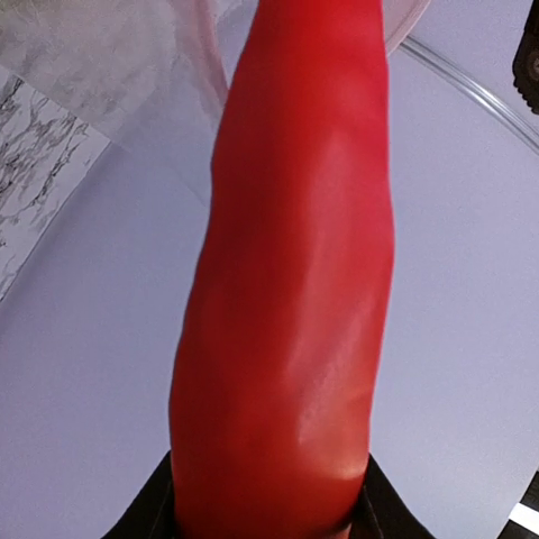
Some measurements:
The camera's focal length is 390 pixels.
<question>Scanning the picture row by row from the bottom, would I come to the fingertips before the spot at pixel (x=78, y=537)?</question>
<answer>no</answer>
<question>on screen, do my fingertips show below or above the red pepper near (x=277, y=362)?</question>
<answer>below</answer>
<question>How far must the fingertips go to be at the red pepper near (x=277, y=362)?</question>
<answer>5.6 centimetres</answer>
